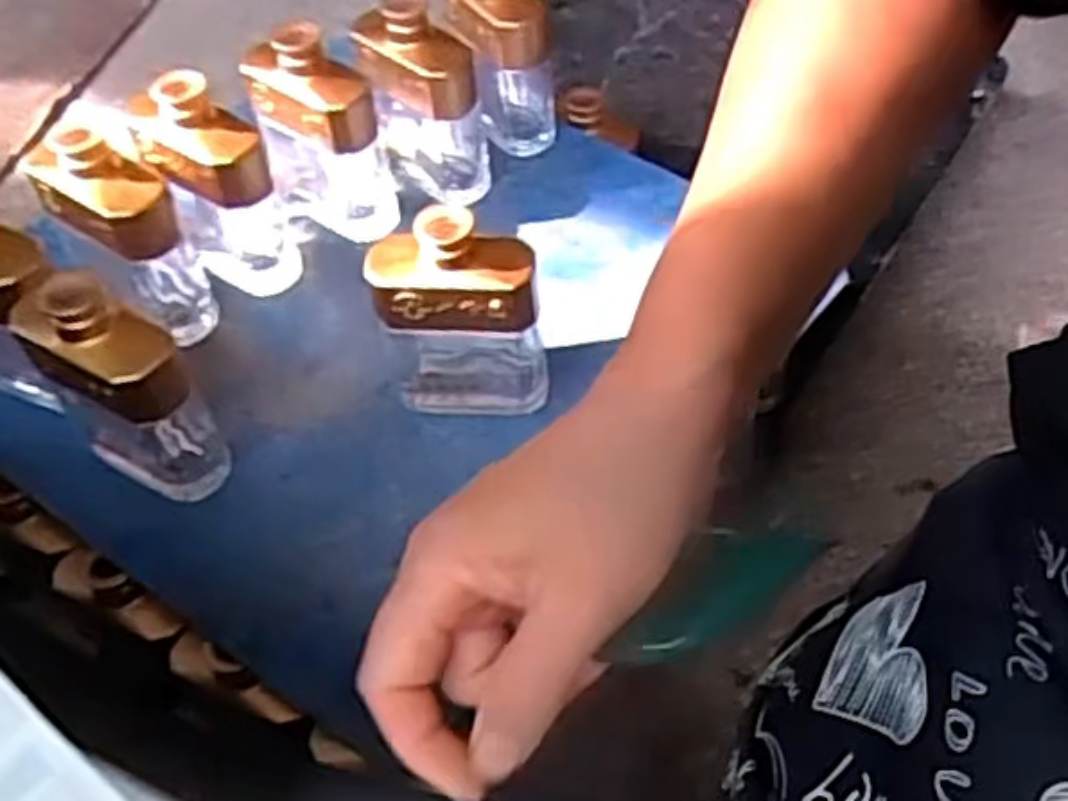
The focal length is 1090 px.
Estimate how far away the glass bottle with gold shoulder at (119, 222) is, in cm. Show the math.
Endpoints: (19, 165), (220, 312)
True span ≈ 18.6 cm
Span in pixels = √((220 - 19)² + (312 - 165)²) = 249 px
Depth = focal length × true span / span in pixels = 1090 × 18.6 / 249 = 81.4 cm
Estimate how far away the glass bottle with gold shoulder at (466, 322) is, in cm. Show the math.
Endpoints: (455, 206), (455, 415)
True span ≈ 14.9 cm
Span in pixels = 415 - 206 = 209 px
Depth = focal length × true span / span in pixels = 1090 × 14.9 / 209 = 77.7 cm
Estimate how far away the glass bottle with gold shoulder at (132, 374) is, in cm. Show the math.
Endpoints: (48, 273), (207, 497)
True span ≈ 18.5 cm
Span in pixels = √((207 - 48)² + (497 - 273)²) = 275 px
Depth = focal length × true span / span in pixels = 1090 × 18.5 / 275 = 73.3 cm
